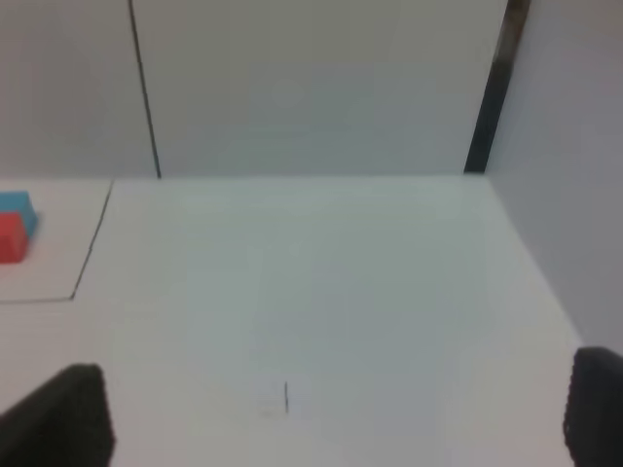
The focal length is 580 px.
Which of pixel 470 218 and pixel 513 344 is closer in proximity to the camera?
pixel 513 344

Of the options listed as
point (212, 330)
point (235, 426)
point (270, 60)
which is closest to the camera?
point (235, 426)

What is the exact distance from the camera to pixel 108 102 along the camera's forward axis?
2.287 feet

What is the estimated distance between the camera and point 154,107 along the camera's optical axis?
0.70m

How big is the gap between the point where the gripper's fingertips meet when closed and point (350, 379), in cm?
40.9

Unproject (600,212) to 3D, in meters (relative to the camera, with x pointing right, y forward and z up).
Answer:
(0.265, 0.540, 0.023)

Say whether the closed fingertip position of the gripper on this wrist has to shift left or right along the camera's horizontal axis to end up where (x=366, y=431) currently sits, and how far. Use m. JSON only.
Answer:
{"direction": "right", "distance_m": 0.041}

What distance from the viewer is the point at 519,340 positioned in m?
0.56

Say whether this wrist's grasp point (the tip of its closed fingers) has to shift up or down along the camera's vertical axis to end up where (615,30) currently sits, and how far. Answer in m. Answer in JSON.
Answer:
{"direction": "up", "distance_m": 0.211}

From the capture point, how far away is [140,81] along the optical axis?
68.2 centimetres

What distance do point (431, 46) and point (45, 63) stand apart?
1.435 feet

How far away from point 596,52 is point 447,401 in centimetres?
34.6

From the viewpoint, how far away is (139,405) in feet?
1.61

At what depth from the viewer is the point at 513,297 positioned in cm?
60.3

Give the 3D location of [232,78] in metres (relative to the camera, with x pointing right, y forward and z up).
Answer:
(-0.090, 0.685, 0.185)

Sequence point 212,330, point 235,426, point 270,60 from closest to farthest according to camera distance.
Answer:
point 235,426 < point 212,330 < point 270,60

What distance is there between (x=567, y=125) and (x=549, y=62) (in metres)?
0.08

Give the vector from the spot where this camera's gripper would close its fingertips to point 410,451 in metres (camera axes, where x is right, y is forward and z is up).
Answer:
(0.074, 0.341, -0.137)

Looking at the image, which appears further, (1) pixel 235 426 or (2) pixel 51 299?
(2) pixel 51 299

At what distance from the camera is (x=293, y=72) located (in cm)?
68.5

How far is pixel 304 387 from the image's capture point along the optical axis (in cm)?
50.9

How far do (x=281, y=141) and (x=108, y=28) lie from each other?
23.2 cm

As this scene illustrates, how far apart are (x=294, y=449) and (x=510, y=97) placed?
1.618 ft

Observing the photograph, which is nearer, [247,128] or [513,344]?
[513,344]

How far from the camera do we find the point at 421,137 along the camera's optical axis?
750 millimetres

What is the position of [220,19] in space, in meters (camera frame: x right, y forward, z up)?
(-0.097, 0.644, 0.237)

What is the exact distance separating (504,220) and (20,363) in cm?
54.1
